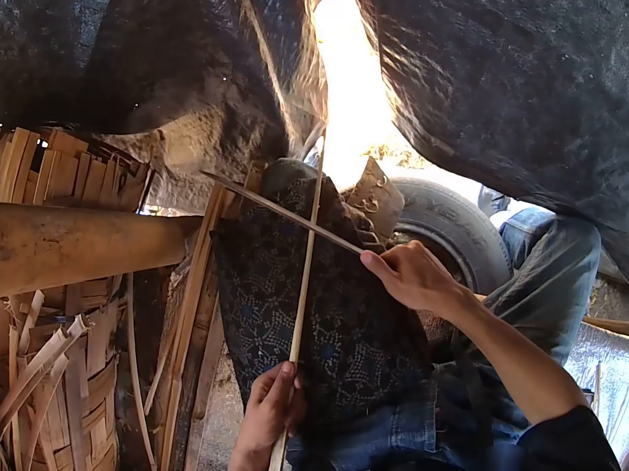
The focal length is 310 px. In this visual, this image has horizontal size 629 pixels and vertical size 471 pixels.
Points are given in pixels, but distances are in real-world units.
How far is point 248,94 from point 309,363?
0.359m

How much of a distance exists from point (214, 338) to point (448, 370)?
38.4 centimetres

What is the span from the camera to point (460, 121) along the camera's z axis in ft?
1.190

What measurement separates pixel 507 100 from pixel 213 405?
0.667 metres

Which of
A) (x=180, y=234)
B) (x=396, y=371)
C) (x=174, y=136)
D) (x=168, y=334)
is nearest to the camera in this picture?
(x=396, y=371)

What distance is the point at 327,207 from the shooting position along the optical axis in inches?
16.84

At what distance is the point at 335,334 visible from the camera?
0.353m

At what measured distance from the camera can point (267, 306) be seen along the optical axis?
0.378 metres

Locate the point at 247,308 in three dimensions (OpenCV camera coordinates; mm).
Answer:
(-86, 95, 389)

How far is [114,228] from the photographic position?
298 millimetres

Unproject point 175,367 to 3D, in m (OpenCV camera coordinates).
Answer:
(-0.257, 0.249, 0.503)

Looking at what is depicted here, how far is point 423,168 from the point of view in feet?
3.230

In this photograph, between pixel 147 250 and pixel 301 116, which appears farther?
pixel 301 116

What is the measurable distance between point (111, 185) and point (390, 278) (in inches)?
15.38

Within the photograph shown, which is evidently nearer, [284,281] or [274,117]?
[284,281]

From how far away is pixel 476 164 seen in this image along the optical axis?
45.3 cm

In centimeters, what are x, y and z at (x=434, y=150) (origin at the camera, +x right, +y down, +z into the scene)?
(20.2, -14.1, 48.5)

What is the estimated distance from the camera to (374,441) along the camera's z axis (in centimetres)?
29.0

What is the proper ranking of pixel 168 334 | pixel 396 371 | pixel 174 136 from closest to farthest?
pixel 396 371 → pixel 168 334 → pixel 174 136

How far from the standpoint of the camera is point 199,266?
49.3 cm

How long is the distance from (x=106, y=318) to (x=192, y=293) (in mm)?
159

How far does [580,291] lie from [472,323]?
23.4 cm

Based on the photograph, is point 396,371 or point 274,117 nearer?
point 396,371
